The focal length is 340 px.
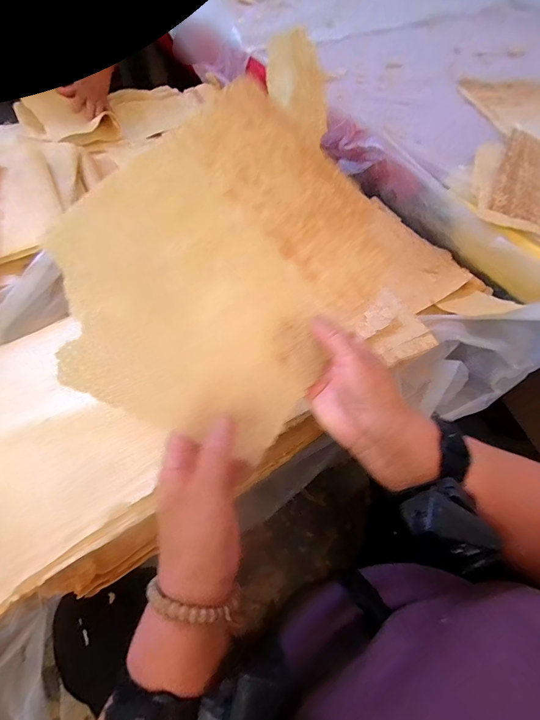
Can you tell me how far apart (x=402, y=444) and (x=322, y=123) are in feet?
1.61

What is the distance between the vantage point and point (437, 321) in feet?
1.59

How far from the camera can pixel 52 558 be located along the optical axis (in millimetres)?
307

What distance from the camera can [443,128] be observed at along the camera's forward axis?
725mm

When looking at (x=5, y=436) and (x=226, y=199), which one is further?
(x=5, y=436)

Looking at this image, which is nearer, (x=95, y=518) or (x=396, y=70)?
(x=95, y=518)

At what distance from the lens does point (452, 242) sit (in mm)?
581

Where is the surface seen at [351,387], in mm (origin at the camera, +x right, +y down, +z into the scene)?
(69, 23, 286)

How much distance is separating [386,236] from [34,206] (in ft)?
1.86

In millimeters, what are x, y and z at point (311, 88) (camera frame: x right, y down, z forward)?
(60, -396, 497)

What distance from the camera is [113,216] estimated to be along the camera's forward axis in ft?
0.88

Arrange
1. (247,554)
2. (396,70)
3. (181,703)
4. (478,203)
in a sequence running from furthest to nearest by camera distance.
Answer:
(396,70), (247,554), (478,203), (181,703)

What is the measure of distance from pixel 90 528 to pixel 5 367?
237 mm

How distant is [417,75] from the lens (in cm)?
84.8

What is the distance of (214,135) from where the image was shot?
1.044 feet

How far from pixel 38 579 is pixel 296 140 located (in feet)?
1.61

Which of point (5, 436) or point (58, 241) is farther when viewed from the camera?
point (5, 436)

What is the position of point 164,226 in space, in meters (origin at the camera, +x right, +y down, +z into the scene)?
(-0.089, -0.112, 0.286)

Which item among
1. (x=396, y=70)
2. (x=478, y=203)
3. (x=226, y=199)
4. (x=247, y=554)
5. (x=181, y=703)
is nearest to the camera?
(x=181, y=703)

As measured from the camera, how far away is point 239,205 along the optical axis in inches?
12.57

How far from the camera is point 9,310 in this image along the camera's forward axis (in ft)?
1.46

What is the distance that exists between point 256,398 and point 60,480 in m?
0.22

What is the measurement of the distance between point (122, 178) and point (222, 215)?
0.279 feet
